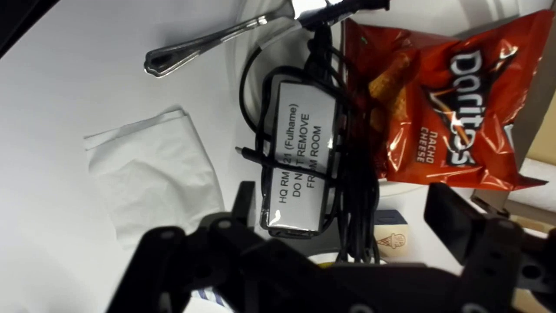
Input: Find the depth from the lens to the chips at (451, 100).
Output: approx. 22.1 cm
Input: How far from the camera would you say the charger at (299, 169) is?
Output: approx. 23.0 cm
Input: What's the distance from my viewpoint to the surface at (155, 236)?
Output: approx. 10.5 cm
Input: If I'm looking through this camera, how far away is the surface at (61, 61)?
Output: approx. 27.4 cm
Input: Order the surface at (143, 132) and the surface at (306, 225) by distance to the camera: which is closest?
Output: the surface at (306, 225)
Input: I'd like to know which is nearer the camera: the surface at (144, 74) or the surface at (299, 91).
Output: the surface at (299, 91)
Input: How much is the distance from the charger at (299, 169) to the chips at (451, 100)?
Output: approx. 11.6 cm
